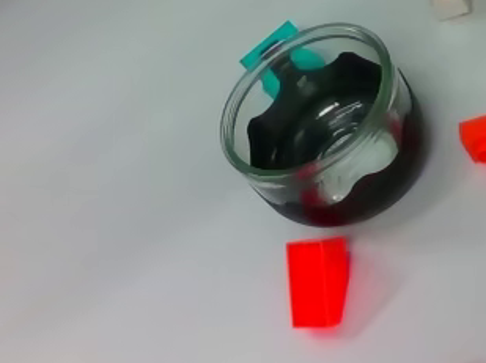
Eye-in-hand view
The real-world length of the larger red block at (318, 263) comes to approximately 3.1 centimeters.
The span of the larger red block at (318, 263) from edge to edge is 2.2 centimeters.
